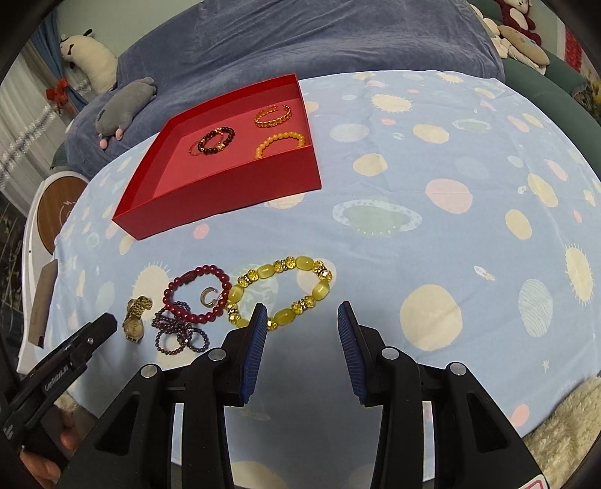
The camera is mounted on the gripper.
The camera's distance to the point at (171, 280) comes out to 202 mm.
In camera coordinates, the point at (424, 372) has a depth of 69 mm.
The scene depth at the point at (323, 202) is 205 mm.
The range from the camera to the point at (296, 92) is 323 mm.
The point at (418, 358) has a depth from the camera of 126 mm.
